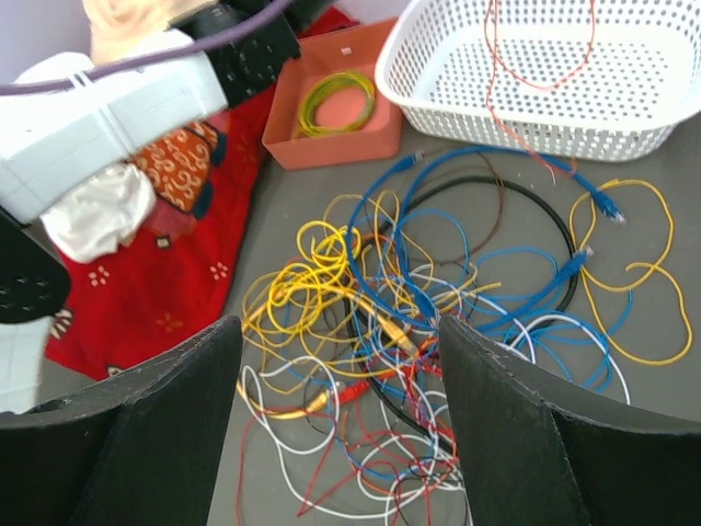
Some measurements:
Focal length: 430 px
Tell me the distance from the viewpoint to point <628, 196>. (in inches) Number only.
17.6
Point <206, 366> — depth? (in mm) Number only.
109
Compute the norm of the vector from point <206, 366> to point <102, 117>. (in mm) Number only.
272
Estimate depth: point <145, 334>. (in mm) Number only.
523
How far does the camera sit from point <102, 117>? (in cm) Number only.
30.2
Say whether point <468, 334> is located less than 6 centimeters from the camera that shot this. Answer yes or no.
No.
